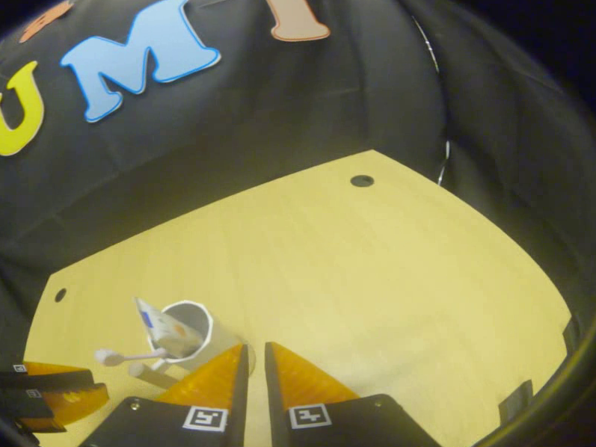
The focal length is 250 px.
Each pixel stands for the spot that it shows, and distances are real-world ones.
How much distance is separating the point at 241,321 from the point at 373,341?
16.9 centimetres

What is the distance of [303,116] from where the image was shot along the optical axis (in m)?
0.539

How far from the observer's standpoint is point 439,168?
2.138ft

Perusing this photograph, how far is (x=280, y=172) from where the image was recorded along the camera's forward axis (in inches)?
24.14

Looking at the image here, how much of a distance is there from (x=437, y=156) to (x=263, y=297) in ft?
2.212

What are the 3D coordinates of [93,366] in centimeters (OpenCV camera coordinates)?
(-31.6, 25.7, 20.8)

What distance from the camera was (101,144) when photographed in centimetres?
39.3

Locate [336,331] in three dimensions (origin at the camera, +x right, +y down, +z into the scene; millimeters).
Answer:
(49, 140, 253)

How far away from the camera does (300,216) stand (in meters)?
0.460

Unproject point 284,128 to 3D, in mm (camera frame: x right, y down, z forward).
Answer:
(-24, -260, 542)

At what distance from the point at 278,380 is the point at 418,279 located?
25.9cm

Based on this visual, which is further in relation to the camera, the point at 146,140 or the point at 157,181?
the point at 157,181

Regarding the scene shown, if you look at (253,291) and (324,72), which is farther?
(324,72)

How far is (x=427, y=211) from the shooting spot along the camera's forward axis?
15.51 inches

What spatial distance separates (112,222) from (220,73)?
0.510m

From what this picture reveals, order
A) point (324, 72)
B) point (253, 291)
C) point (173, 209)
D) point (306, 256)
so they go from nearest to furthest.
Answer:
point (253, 291)
point (306, 256)
point (324, 72)
point (173, 209)

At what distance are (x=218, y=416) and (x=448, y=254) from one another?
358mm

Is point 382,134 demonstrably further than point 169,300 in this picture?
Yes

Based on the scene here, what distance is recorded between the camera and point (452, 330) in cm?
21.4

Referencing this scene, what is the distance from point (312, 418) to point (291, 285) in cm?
26.7

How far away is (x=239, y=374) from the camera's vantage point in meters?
0.096

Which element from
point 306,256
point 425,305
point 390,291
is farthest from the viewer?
point 306,256

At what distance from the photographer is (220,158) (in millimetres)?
530
